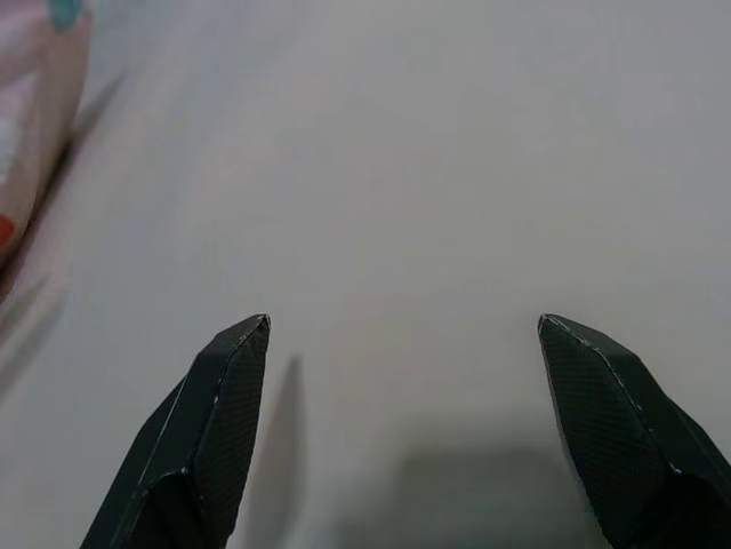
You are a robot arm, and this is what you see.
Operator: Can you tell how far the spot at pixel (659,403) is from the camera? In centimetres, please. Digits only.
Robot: 7.2
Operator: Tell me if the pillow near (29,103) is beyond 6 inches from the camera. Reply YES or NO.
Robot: YES
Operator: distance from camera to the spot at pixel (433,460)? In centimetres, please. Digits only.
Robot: 10.2
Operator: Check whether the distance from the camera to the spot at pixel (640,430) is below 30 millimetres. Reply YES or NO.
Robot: NO
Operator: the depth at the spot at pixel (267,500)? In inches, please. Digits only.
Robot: 4.4
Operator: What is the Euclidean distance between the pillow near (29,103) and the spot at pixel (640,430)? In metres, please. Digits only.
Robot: 0.422
